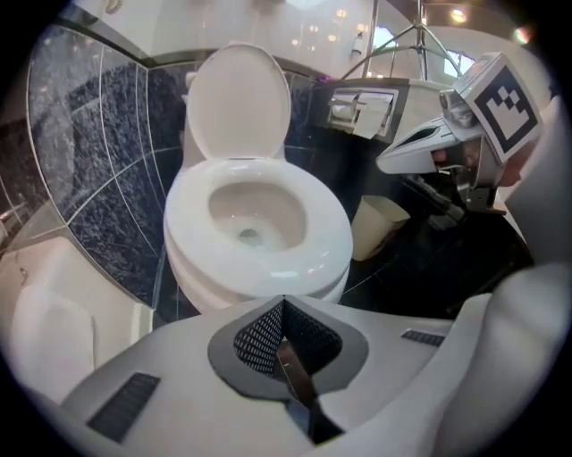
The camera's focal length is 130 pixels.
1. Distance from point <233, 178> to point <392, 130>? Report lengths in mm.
520
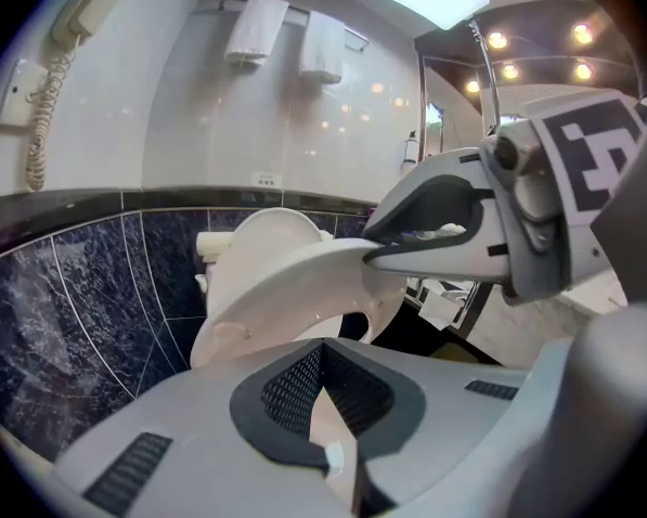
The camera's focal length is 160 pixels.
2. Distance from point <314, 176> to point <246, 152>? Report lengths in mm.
242
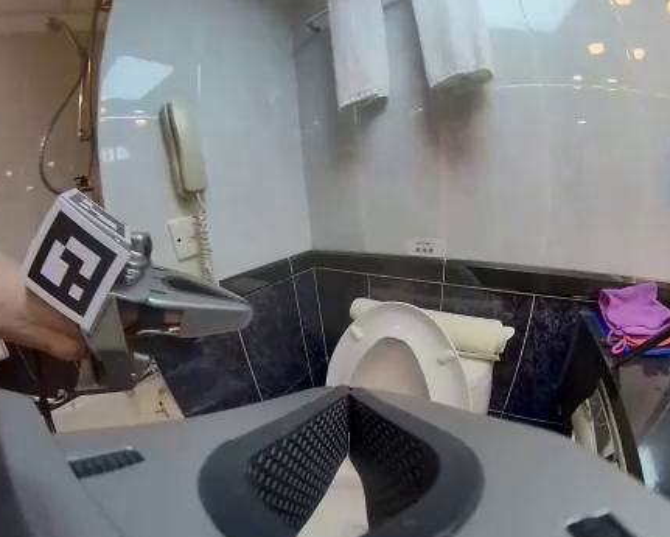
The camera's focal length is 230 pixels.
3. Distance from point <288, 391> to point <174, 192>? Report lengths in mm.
733
